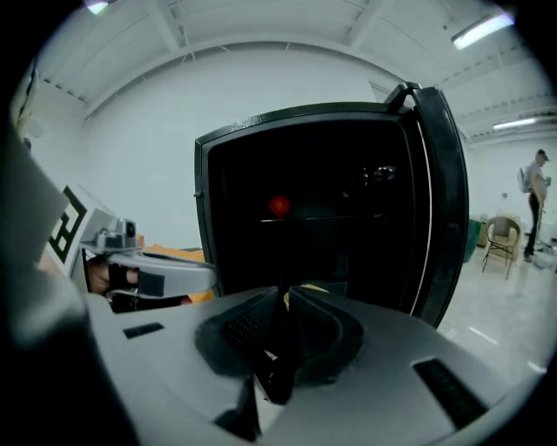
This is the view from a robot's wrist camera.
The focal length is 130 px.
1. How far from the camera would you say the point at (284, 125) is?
16.4 centimeters
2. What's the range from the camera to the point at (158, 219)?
83.2 centimeters
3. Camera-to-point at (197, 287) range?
10.5 centimeters
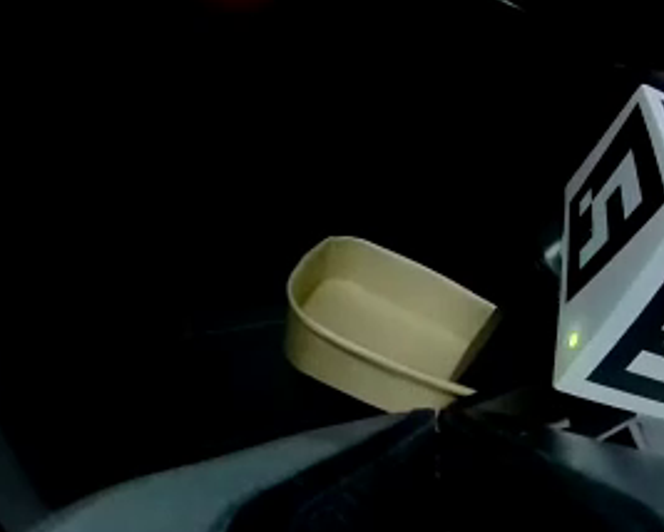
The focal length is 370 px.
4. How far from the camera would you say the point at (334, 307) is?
30.4 centimeters
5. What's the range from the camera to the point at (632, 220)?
8.4 centimeters
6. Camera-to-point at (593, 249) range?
10.3 centimeters
